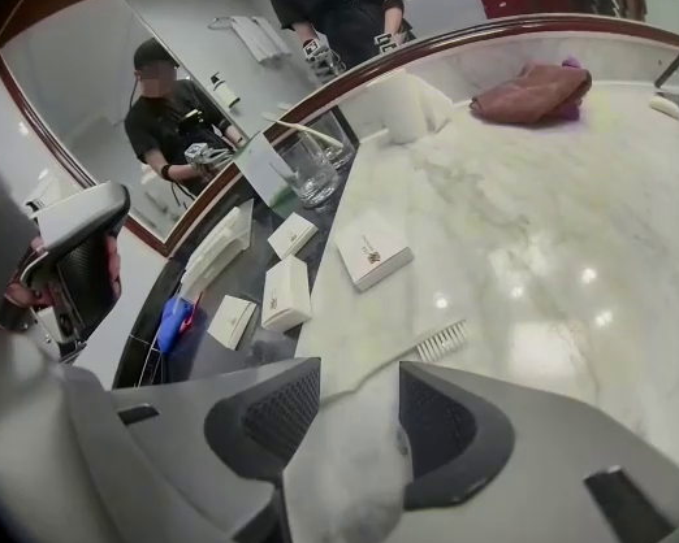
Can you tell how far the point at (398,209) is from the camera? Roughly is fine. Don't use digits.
nineteen centimetres
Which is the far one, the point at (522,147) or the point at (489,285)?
the point at (522,147)
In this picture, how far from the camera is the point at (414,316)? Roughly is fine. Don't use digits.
twelve centimetres
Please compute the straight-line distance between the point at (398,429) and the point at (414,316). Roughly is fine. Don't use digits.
seven centimetres
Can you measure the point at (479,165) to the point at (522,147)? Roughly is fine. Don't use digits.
six centimetres
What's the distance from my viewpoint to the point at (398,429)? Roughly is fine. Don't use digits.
nine centimetres
